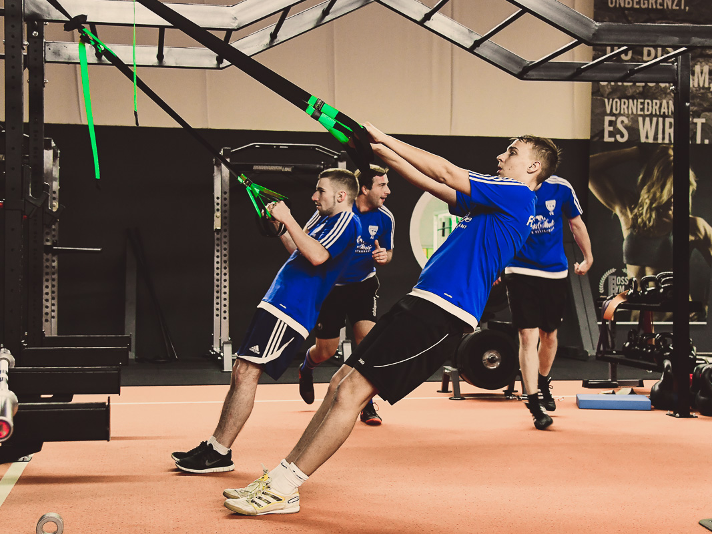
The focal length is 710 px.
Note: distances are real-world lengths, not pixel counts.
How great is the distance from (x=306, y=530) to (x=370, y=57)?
247 inches

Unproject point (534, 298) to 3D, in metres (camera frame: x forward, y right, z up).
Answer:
(4.20, 1.06, -0.19)

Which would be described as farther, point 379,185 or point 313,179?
point 313,179

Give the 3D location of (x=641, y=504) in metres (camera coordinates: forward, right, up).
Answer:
(2.54, 1.03, -0.86)

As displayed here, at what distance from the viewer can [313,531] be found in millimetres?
2217

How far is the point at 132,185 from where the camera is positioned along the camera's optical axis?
728 cm

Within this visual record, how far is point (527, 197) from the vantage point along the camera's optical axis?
2.46 m

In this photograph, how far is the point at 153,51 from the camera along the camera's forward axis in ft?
14.3

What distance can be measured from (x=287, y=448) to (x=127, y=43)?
5.27 meters

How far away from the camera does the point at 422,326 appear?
2310 millimetres

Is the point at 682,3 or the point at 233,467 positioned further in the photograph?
the point at 682,3

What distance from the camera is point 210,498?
2.56 metres

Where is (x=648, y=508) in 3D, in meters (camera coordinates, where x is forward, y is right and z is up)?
(2.49, 1.04, -0.85)

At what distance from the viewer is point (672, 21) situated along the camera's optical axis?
310 inches

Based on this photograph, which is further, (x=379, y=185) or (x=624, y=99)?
(x=624, y=99)

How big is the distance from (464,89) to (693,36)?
427cm

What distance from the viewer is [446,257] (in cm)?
242

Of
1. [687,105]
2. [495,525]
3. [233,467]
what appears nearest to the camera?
[495,525]

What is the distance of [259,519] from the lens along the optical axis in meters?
2.33

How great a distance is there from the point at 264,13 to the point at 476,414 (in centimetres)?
274

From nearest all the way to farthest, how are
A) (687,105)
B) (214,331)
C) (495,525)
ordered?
(495,525) < (687,105) < (214,331)

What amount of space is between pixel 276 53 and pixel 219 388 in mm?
3741

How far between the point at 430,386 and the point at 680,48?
312 centimetres
